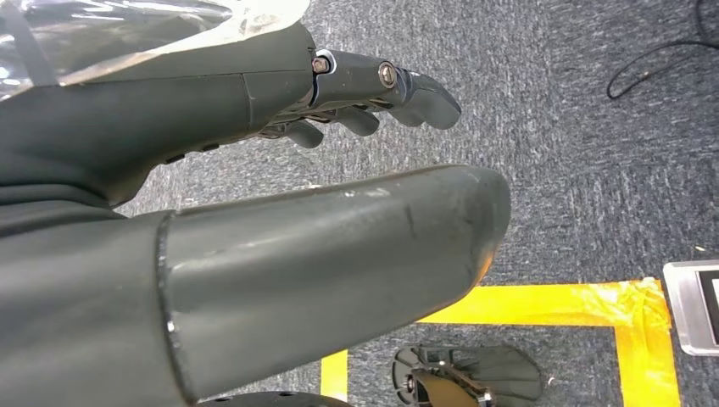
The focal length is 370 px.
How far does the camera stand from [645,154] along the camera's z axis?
0.511 metres

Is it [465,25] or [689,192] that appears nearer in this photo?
[689,192]

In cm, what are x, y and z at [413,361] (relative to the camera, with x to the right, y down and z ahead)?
(8.5, 25.6, 57.9)

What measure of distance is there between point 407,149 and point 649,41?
39.8cm

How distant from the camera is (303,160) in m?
0.776

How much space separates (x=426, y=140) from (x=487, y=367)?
14.99 inches

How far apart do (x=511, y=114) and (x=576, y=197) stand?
0.168 m

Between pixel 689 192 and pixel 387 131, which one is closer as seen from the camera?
pixel 689 192

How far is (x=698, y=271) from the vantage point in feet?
1.506

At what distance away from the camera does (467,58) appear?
656mm

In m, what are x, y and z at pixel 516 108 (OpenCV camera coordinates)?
(0.258, -0.151, 0.600)

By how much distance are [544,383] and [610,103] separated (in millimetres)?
419

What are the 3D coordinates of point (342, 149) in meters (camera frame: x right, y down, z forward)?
(-0.034, -0.102, 0.735)

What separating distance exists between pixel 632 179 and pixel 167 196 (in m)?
0.977

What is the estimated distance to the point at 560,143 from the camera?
1.839ft

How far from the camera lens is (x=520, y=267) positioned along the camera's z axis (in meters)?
0.550

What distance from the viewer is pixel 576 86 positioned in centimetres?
56.8

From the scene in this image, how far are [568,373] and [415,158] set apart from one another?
399 mm

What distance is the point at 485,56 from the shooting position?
2.107 feet

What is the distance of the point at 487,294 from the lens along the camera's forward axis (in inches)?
22.10
